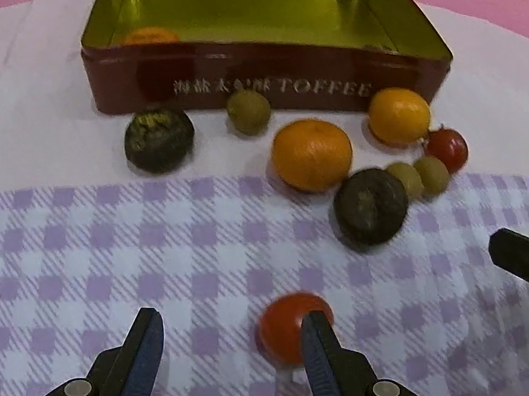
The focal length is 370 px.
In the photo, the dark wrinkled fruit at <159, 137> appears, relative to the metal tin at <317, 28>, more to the left.
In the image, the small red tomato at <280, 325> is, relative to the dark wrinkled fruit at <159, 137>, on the right.
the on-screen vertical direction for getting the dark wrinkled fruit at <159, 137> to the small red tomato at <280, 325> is down
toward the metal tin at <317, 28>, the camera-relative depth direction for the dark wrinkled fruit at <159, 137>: farther
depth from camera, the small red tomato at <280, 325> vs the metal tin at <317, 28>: closer
